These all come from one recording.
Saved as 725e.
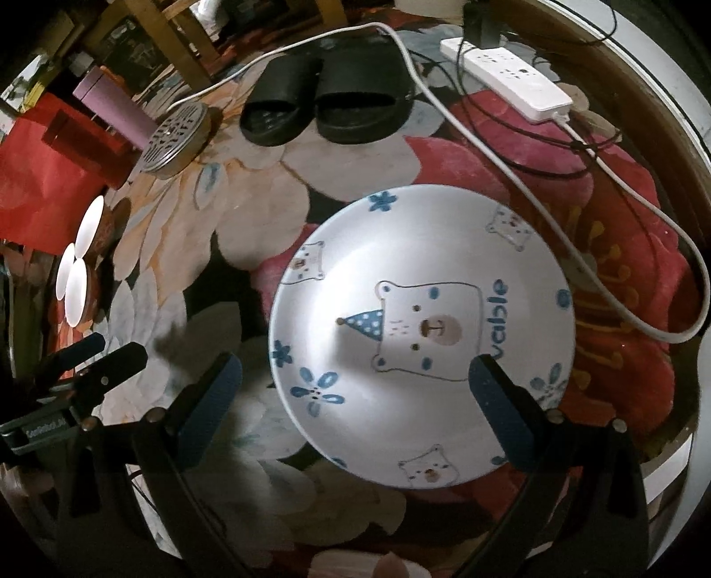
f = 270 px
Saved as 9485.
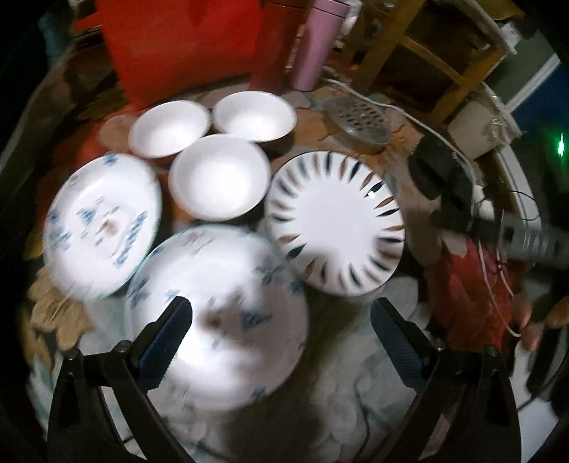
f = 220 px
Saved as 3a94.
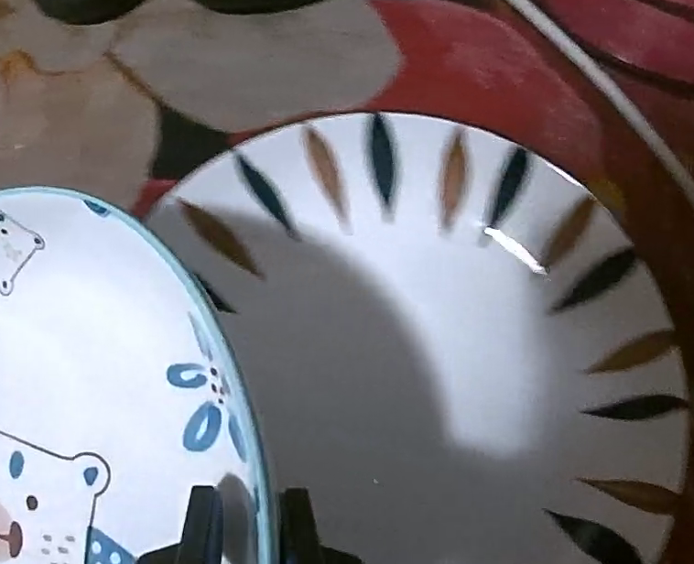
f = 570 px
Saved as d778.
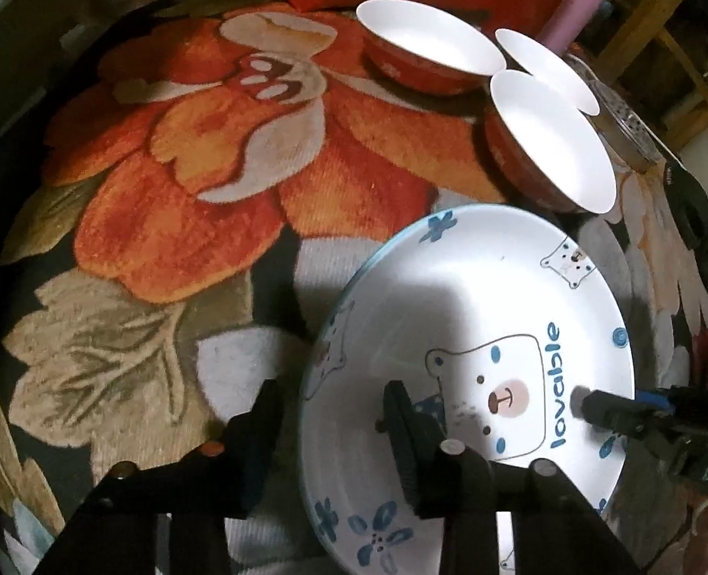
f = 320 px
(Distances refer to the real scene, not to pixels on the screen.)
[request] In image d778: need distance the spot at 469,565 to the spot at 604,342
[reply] 15.9 centimetres
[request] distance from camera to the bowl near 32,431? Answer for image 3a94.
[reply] 13.6 centimetres
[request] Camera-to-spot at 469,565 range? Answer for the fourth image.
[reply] 3.8 centimetres
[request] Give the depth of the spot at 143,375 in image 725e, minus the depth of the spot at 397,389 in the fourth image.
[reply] 13.6 centimetres
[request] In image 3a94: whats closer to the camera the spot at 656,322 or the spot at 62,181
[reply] the spot at 656,322
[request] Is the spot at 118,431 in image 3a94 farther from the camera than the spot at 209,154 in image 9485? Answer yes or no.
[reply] no
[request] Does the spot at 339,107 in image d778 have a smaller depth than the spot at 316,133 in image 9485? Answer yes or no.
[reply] yes
